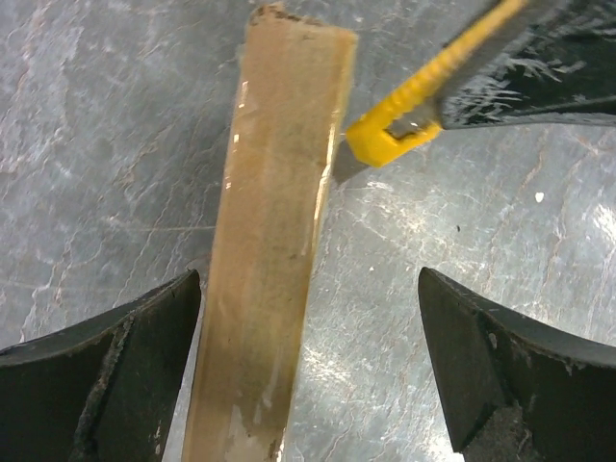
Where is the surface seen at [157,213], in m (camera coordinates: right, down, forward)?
(-0.099, -0.012, 0.237)

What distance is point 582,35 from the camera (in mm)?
85

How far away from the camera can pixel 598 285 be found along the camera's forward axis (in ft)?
0.938

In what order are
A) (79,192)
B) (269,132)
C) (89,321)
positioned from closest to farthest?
(89,321) < (269,132) < (79,192)

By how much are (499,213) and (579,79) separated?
19.1 cm

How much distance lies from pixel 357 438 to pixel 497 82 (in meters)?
0.251

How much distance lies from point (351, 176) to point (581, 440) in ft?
0.670

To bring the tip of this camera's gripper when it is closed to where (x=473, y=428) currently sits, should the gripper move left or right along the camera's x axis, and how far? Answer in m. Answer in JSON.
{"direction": "right", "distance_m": 0.045}

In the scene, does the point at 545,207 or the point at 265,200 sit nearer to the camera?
the point at 265,200

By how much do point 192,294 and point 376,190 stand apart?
15.4 centimetres

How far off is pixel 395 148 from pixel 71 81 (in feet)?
0.673

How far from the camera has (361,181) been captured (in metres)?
0.254

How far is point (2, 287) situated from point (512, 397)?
0.274 m

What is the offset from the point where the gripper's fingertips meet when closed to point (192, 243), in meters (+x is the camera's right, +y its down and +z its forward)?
(-0.076, -0.012, 0.092)

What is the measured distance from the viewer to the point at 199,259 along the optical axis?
9.54 inches

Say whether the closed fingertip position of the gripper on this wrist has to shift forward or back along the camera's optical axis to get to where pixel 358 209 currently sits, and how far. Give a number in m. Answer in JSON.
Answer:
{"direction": "forward", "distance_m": 0.106}

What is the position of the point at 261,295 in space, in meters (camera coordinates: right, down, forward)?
(-0.017, 0.020, 0.120)

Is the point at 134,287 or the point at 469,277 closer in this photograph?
the point at 134,287

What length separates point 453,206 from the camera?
0.265m

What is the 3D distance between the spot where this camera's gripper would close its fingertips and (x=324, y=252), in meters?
0.105

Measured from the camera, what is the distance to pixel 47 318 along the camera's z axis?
23.1cm

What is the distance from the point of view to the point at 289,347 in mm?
122

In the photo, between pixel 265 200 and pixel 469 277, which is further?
pixel 469 277

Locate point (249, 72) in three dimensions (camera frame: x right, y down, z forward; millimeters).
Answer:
(-20, -49, 115)

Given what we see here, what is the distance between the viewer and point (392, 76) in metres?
0.253

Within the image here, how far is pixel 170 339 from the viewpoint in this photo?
118 mm

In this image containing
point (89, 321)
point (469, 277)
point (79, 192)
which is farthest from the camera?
point (469, 277)
